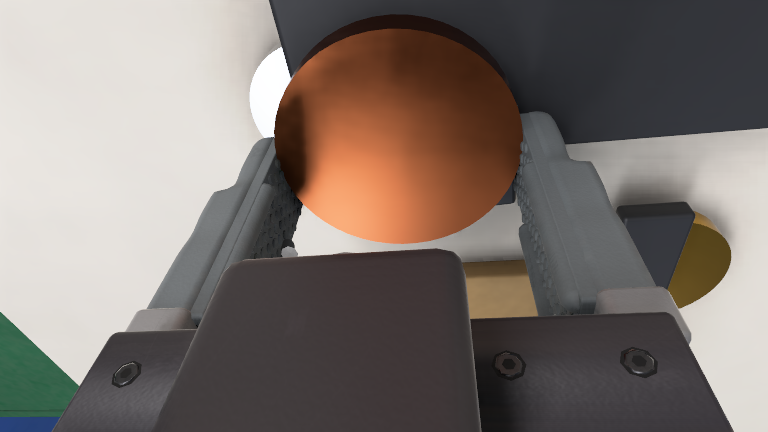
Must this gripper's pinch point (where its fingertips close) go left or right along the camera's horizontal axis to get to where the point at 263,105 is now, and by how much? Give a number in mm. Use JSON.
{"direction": "left", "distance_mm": 52}

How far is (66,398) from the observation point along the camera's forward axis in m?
2.190

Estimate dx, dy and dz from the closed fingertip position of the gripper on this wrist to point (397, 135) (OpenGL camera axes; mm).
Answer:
(-2, 5, 20)

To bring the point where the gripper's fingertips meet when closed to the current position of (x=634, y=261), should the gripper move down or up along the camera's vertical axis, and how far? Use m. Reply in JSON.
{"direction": "down", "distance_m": 0.028}

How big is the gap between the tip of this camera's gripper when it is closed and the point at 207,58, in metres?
0.085

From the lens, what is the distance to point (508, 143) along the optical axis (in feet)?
0.449

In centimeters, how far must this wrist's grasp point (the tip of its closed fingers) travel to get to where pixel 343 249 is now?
9.0

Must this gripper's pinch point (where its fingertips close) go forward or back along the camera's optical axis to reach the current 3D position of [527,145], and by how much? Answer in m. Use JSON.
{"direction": "back", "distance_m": 0.028}

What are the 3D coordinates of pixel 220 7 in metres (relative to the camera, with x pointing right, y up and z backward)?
(-0.058, 0.073, -0.161)

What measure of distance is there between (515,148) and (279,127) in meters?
0.071

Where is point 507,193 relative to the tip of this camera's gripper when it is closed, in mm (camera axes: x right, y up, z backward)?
(40, -11, -13)

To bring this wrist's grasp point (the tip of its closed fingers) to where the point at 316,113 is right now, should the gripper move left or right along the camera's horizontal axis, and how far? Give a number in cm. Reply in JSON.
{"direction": "left", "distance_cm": 2.6}

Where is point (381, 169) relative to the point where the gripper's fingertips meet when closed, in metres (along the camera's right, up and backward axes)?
(-0.007, -0.004, 0.011)

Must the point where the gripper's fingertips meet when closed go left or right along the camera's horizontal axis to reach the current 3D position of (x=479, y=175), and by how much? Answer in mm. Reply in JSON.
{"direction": "right", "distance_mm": 24}

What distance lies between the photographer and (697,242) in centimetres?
20.3

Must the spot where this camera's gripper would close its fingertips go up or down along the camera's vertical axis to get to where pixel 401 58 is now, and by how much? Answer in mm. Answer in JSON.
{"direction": "up", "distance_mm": 23}

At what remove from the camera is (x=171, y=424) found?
0.043 metres

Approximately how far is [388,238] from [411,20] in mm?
74

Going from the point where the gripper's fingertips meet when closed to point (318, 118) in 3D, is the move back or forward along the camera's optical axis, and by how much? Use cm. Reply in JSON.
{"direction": "back", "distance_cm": 2.2}

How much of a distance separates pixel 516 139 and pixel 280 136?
7.1 cm
